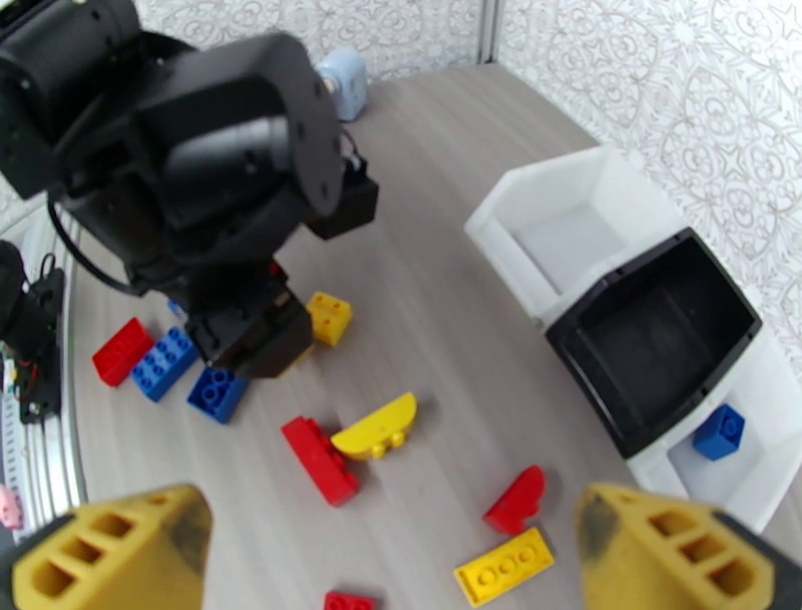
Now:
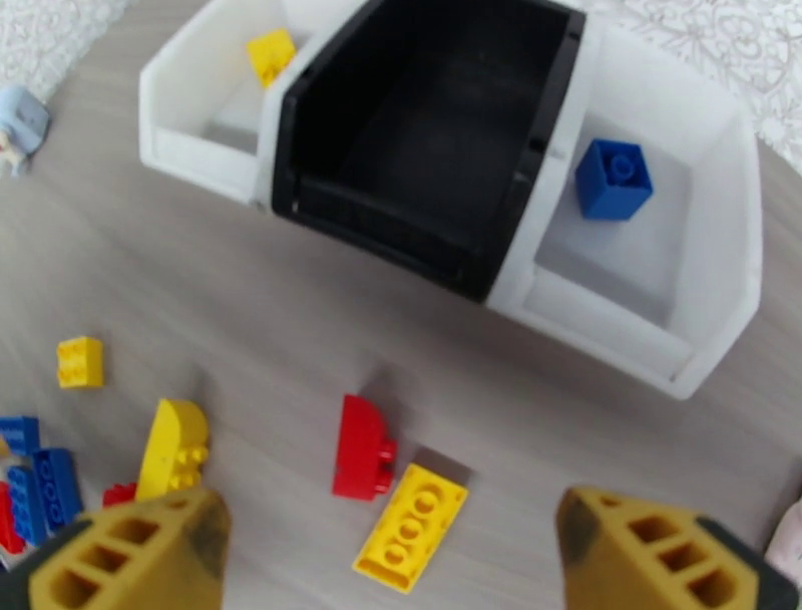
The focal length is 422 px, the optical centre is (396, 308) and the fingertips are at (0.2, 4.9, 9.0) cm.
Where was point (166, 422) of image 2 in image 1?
[405, 407]
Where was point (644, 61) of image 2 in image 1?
[776, 369]
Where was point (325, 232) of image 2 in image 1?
[568, 367]
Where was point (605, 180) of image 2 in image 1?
[718, 429]
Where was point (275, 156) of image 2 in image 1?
[573, 305]
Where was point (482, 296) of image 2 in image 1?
[628, 456]
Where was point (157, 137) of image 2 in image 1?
[490, 223]
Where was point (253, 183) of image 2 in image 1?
[546, 307]
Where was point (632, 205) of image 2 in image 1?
[721, 452]
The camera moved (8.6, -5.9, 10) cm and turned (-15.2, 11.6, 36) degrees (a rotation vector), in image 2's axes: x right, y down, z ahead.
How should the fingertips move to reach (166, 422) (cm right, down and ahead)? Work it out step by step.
In image 1: (405, 407)
Lens distortion: too large to triangulate
Estimated depth ≈ 18.8 cm
Right of the camera ≈ -12.0 cm
Down from the camera ≈ 6.0 cm
Offset = (right, down, depth) - fingertips = (-12.0, 6.0, 18.8) - (0.2, 4.9, 9.0) = (-12.2, 1.1, 9.8) cm
Between the fingers? no
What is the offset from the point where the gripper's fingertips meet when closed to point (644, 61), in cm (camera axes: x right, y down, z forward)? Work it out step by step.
In image 1: (776, 369)
Lens distortion: too large to triangulate
Estimated depth ≈ 17.8 cm
Right of the camera ≈ 14.7 cm
Down from the camera ≈ -14.6 cm
Offset = (right, down, depth) - fingertips = (14.7, -14.6, 17.8) - (0.2, 4.9, 9.0) = (14.5, -19.5, 8.8) cm
Between the fingers? no
